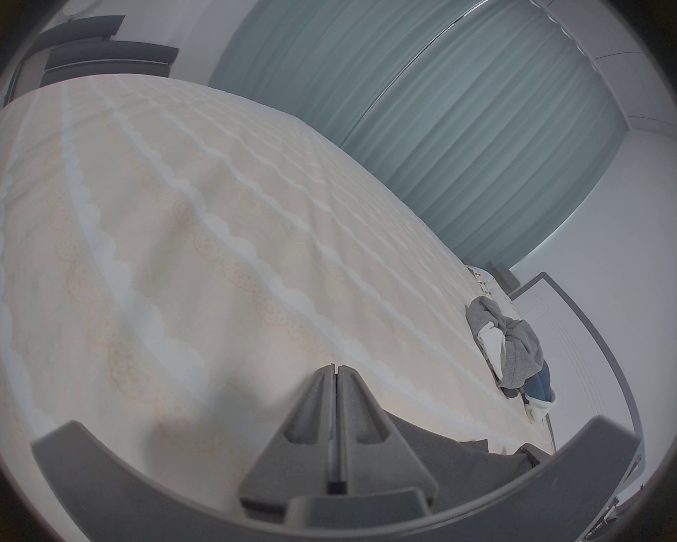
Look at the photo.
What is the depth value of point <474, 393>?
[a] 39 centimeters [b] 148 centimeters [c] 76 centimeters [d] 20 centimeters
d
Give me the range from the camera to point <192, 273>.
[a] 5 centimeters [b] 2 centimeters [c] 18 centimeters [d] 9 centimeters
d
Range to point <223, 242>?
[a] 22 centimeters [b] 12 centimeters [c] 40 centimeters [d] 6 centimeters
b
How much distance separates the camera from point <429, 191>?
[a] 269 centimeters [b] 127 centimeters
b
